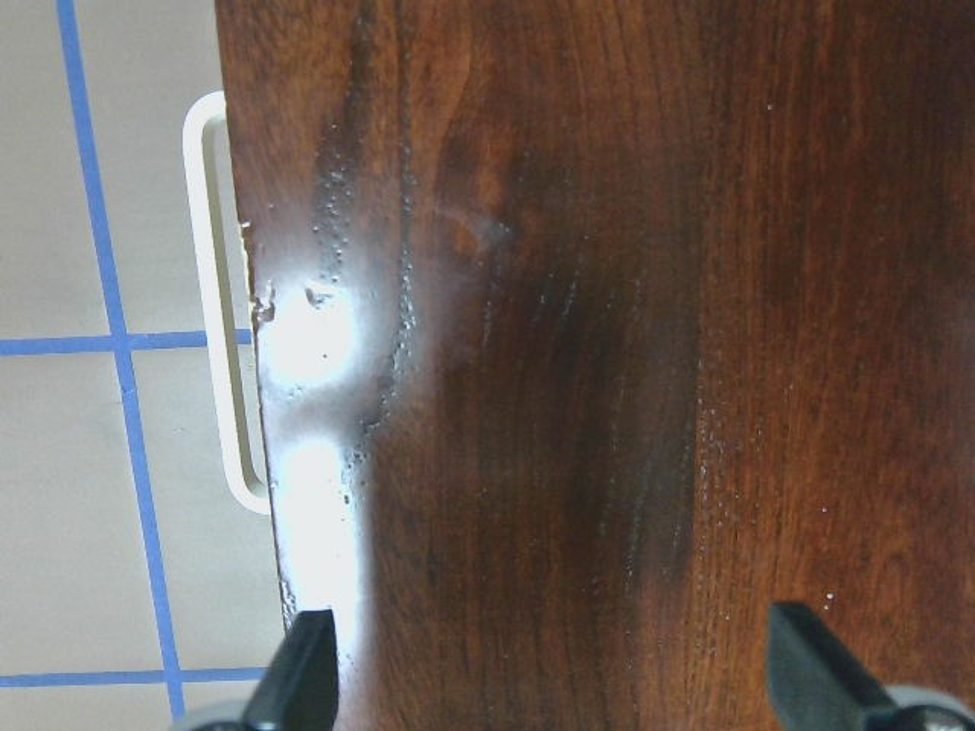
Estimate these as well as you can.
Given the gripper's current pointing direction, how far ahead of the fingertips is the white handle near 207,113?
Roughly 0.118 meters

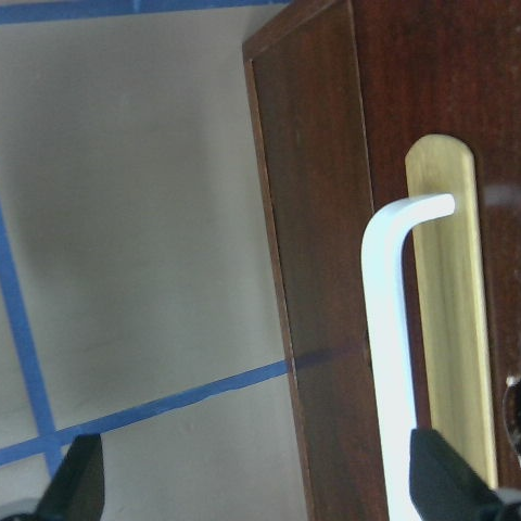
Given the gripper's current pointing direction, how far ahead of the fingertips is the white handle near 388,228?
Roughly 0.016 meters

